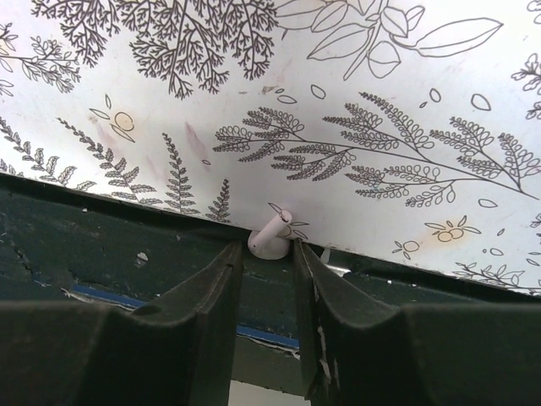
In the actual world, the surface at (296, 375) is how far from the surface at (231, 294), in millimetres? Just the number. 128
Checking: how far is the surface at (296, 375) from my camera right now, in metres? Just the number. 0.201
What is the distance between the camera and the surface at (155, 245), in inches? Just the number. 6.4
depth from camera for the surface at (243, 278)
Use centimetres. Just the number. 16.4
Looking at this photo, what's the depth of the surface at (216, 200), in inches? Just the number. 5.4
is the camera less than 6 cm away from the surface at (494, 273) Nope
